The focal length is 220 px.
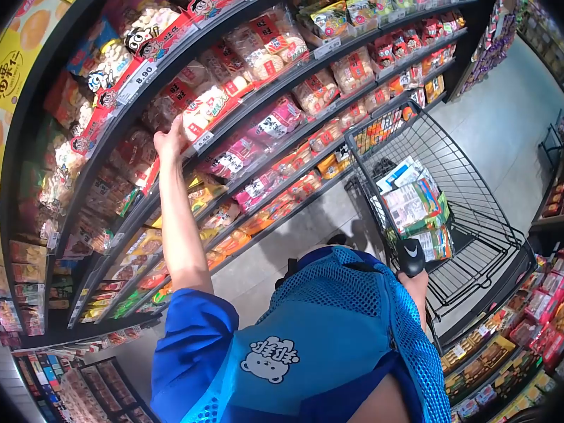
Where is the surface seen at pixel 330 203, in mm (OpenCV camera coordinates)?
(324, -50, 1410)

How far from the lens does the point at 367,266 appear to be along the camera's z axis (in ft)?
1.356

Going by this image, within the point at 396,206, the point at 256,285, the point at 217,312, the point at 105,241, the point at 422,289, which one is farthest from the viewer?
the point at 256,285

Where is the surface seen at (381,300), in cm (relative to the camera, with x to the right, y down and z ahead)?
(14.4, 12.9, 27.0)

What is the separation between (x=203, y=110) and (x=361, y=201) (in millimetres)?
1185

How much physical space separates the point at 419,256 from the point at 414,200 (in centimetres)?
37.6

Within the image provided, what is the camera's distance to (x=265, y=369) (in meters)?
0.166

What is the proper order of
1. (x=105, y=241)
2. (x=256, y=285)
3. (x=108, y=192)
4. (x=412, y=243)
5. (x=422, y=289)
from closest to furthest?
(x=422, y=289) → (x=412, y=243) → (x=108, y=192) → (x=105, y=241) → (x=256, y=285)

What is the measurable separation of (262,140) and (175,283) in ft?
1.645

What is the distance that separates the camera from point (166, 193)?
1.241 ft

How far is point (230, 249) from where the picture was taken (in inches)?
54.09

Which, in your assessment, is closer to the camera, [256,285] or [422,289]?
[422,289]

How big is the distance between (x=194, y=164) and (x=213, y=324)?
44.2 centimetres

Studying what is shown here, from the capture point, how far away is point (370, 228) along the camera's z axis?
4.322ft

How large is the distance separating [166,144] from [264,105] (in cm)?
26.7

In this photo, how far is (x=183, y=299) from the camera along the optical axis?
0.270 meters

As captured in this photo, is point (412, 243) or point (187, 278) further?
point (412, 243)

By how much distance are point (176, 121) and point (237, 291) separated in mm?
1479

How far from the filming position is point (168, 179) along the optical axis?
379mm

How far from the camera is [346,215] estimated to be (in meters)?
1.386

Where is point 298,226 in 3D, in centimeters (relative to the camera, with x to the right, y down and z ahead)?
(11.3, 9.8, 144.5)

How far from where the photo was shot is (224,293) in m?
1.585

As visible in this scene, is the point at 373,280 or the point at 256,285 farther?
the point at 256,285
